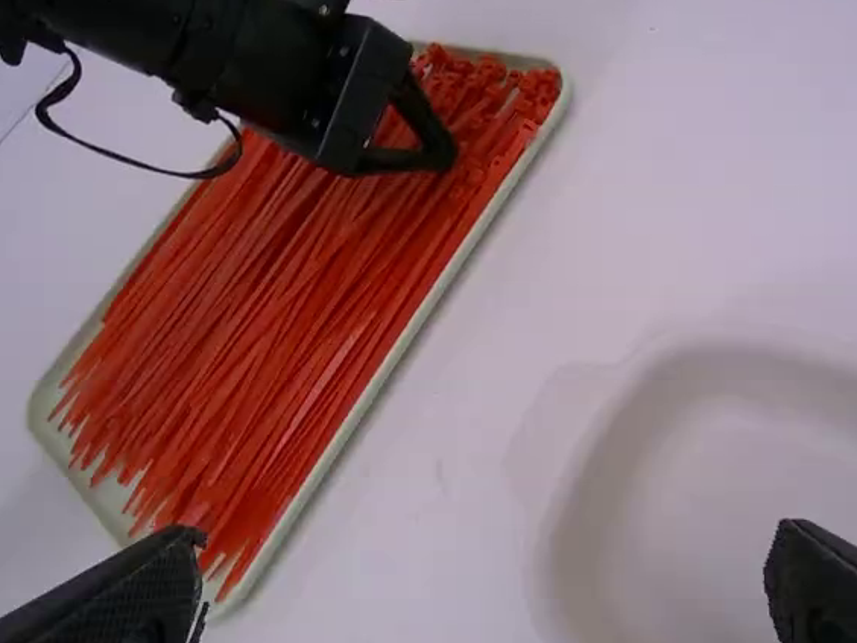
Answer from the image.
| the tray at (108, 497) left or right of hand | left |
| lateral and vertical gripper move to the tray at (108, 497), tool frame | left 23.3 centimetres / down 17.4 centimetres |
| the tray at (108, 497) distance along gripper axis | 21.3 centimetres |
